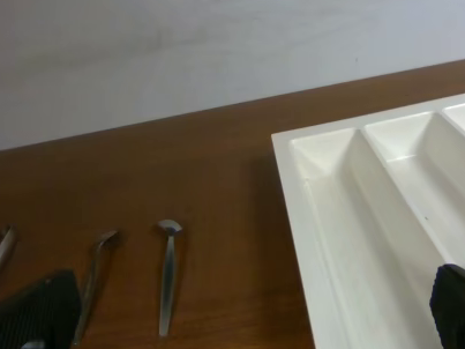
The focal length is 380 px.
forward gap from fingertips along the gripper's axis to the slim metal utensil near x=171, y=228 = 244 mm
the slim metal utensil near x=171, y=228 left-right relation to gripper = Left
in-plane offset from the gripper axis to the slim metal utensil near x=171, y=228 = 91 mm to the left / 167 mm down
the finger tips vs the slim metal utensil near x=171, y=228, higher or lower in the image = Lower
